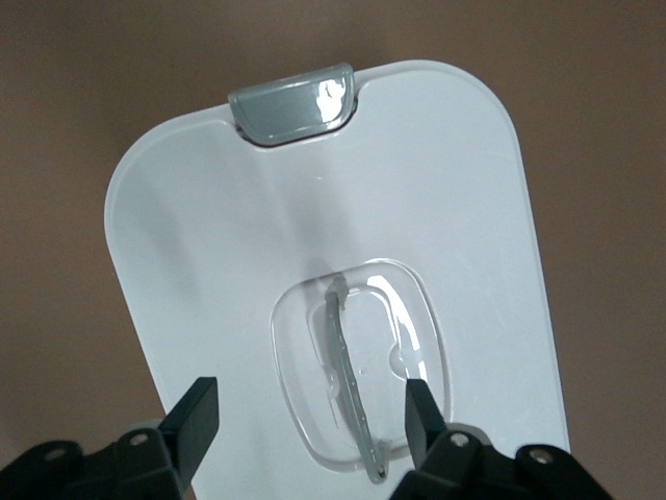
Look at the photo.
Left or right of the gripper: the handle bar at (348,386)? Right.
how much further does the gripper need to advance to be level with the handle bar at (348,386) That'd be 62 millimetres.
